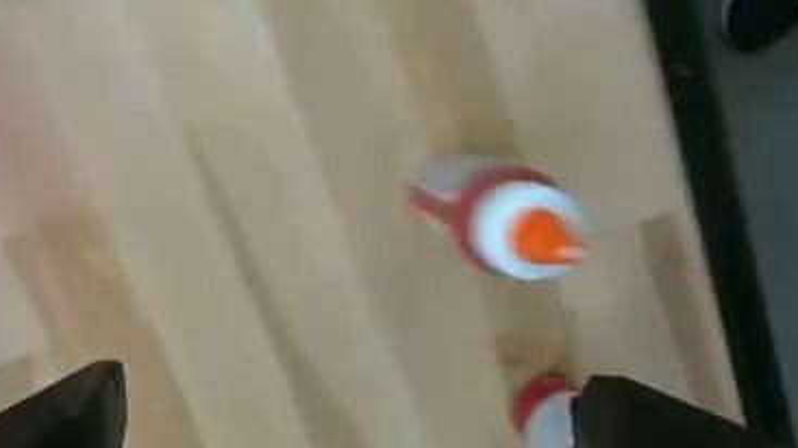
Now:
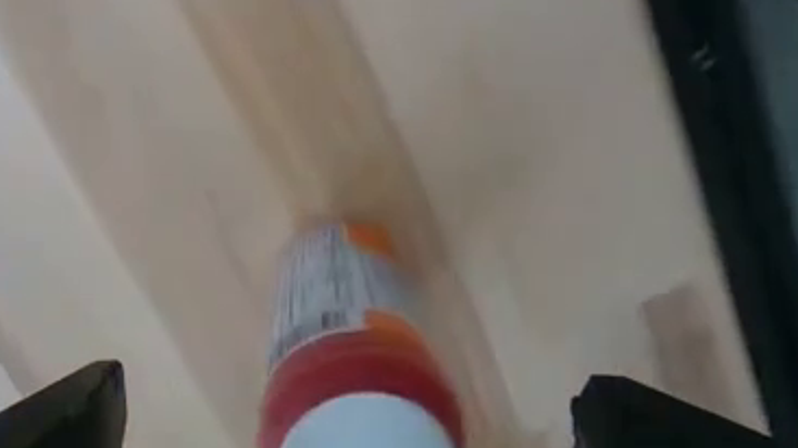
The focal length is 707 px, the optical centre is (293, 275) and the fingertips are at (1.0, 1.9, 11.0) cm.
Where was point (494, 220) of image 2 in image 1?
[557, 159]
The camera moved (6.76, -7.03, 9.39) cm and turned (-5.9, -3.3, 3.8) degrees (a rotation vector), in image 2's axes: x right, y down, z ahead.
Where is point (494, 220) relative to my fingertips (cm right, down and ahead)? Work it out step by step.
In image 1: (557, 159)
Lens distortion: small
Corrected for the turn = (557, 159) rotated by (5.9, 3.3, -3.8) degrees = (600, 59)
Shift in y = 59 - 220 = -161 px
Pixels from centre = 59 - 275 = -216 px
Depth = (focal length * move down - pixels from centre * move ahead) / shift = (707 * (-7.03) - (-216) * 9.39) / (-161) = (-4970.21 - (-2028.24)) / (-161) = -2941.97 / (-161) = 18.3 cm
Right of the camera = (x - centre x) * depth / focal length = (494 - 293) * 18.3 / 707 = 5.2 cm
Down from the camera = (y - centre y) * depth / focal length = (220 - 275) * 18.3 / 707 = -1.4 cm
Offset = (right, down, depth) - fingertips = (5.2, -1.4, 18.3) - (1.0, 1.9, 11.0) = (4.2, -3.3, 7.3) cm
If I closed now, would that point be between the fingertips? no
